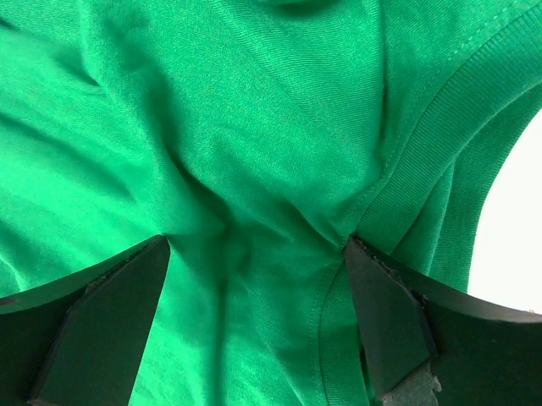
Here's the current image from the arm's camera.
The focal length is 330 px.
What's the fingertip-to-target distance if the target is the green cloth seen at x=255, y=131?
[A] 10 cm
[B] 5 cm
[B]

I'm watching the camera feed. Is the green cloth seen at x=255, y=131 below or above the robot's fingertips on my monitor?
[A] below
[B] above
[B]

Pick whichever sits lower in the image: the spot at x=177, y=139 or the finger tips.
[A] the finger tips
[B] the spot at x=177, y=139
[A]

